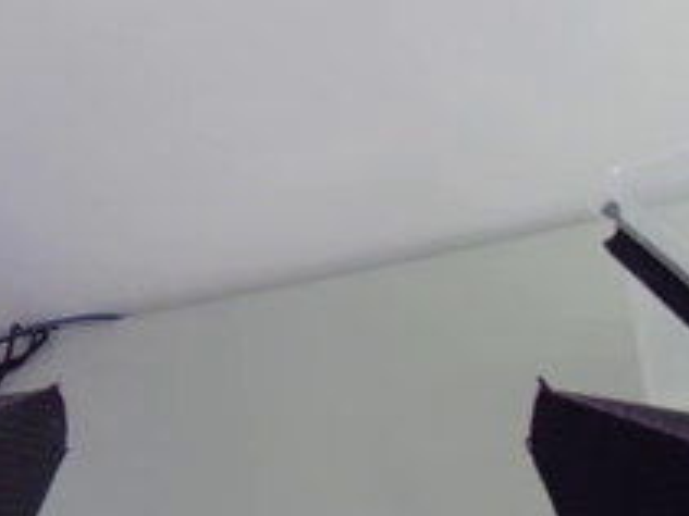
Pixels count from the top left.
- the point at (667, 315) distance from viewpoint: 39.4 cm
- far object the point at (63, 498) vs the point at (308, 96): the point at (308, 96)
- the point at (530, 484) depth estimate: 46.0 cm
